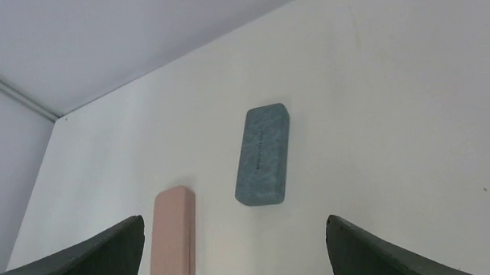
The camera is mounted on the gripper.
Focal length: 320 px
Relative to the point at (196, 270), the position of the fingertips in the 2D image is higher.
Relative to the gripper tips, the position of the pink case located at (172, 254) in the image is lower.
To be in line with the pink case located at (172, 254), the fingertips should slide 88 mm to the left.
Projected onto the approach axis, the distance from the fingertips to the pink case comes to 137 mm.
